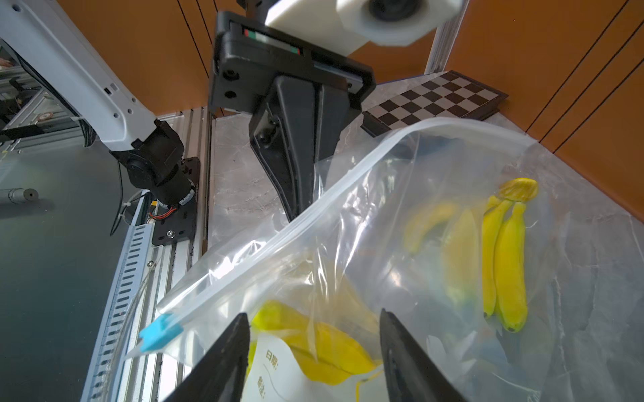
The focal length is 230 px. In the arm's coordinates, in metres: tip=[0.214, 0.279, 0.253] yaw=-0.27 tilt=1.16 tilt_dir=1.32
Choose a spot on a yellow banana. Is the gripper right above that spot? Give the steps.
Yellow banana: at (508, 250)
Where the gripper would land: (324, 373)
Offset right in the image ~ 0.267 m
Offset up in the image ~ 0.131 m
Image right, in the arm's axes = (cos(yaw), sin(yaw)) = (cos(-0.27), sin(-0.27)) = (0.964, -0.267)
Image up, in the arm's axes = (-sin(yaw), cos(yaw)) = (0.267, 0.964)
Move = offset right * image right + offset up * image up = 0.267 * (0.964, -0.267) + 0.131 * (0.267, 0.964) = (0.292, 0.055) m
Target = tip + move = (0.214, 0.279) + (0.292, 0.055) = (0.506, 0.334) m
Length of the move = sqrt(0.292**2 + 0.055**2) = 0.297 m
Lined up (within 0.02 m)? 0.297 >= 0.02, so no
